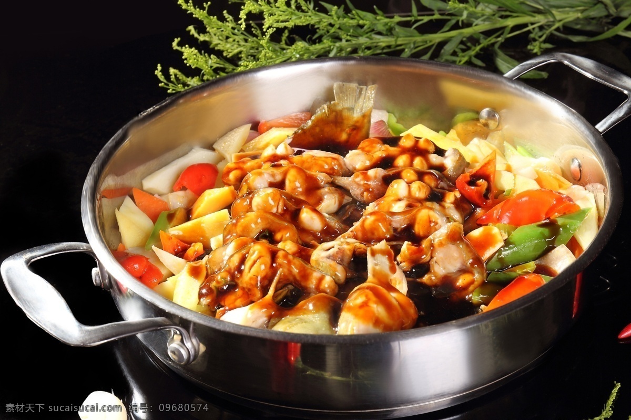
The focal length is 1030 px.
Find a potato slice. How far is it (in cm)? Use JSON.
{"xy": [440, 140], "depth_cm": 64.8}
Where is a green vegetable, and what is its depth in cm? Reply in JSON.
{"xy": [536, 240], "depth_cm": 54.7}
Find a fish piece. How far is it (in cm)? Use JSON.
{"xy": [261, 276], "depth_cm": 50.3}
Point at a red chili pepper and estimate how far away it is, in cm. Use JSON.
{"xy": [529, 208], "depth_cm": 56.5}
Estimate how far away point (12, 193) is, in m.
0.678
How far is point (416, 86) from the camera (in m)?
0.659
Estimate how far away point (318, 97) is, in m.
0.677
